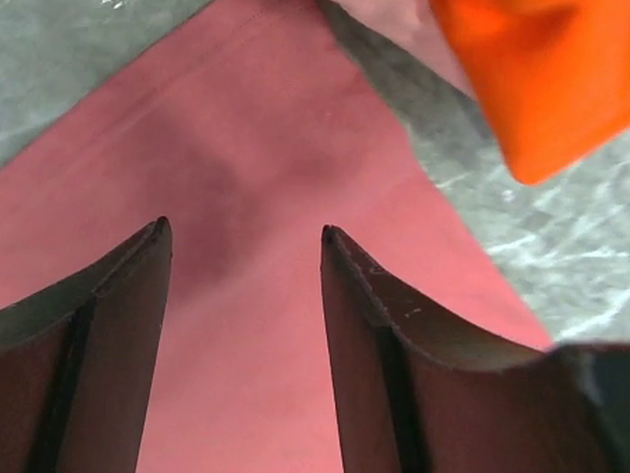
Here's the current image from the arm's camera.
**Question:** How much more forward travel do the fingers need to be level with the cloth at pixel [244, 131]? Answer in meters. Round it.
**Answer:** 0.08 meters

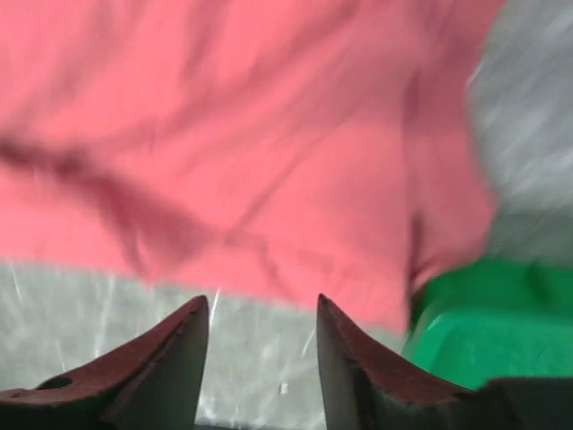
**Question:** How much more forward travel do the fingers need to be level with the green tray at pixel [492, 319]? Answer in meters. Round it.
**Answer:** 0.02 meters

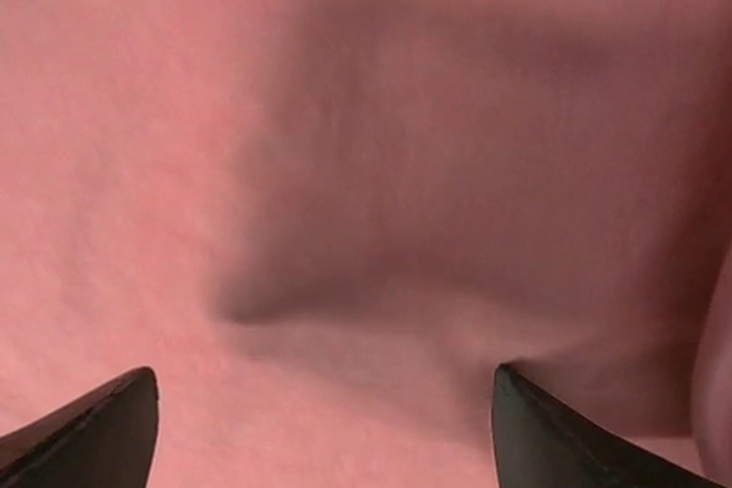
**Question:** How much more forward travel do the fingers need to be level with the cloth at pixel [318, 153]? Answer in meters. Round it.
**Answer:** 0.02 meters

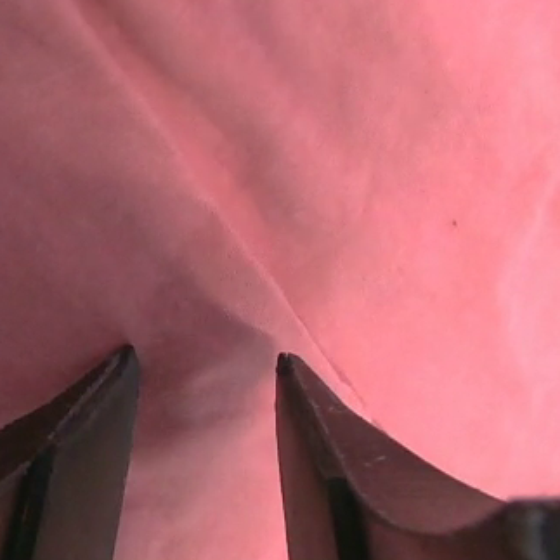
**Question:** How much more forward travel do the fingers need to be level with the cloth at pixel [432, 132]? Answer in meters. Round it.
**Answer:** 0.05 meters

